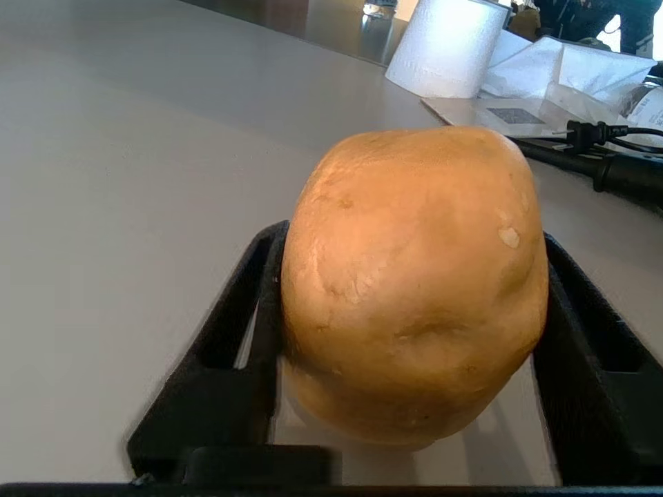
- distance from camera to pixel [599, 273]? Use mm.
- 233 millimetres
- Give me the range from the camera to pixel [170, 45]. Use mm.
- 420 millimetres
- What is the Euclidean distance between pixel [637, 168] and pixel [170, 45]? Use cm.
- 40.8 centimetres
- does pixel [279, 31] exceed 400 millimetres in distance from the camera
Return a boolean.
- true
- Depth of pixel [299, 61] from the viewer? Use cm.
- 47.2 centimetres
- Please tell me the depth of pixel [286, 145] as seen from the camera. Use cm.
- 28.9 centimetres
